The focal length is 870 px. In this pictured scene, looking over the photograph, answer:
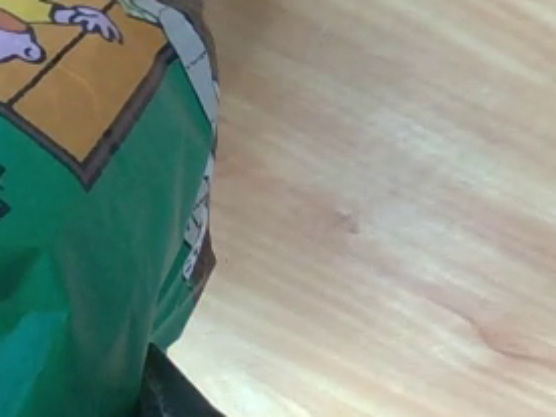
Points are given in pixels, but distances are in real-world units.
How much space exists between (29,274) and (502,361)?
0.213m

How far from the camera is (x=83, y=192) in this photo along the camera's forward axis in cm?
11.4

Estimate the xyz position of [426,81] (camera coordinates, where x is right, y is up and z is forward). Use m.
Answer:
(0.040, 0.036, 0.270)

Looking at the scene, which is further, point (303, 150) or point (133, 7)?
point (303, 150)

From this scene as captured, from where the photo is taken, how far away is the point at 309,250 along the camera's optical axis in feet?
0.924

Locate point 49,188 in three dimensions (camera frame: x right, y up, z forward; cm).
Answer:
(-2.9, 0.3, 10.9)

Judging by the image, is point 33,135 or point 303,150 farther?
point 303,150

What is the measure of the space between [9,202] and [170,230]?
3.7 centimetres

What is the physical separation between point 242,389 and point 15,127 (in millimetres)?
194

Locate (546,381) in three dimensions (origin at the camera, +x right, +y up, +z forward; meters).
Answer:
(0.079, -0.053, 0.289)

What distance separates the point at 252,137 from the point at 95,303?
6.63 inches

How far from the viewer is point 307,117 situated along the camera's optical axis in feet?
0.895

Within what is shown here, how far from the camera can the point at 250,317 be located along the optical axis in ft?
0.940

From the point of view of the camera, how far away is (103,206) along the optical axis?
117 mm

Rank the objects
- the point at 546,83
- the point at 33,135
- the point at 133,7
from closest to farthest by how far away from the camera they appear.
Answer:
the point at 33,135 → the point at 133,7 → the point at 546,83

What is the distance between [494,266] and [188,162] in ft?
0.512

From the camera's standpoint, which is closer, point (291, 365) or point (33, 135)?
point (33, 135)

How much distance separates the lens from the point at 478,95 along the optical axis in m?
0.271

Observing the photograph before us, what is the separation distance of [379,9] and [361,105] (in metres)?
0.028

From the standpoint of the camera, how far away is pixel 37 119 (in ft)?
0.381

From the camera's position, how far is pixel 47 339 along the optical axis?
0.331ft

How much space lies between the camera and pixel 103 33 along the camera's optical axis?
0.142 m

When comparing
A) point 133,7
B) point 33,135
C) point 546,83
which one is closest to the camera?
point 33,135
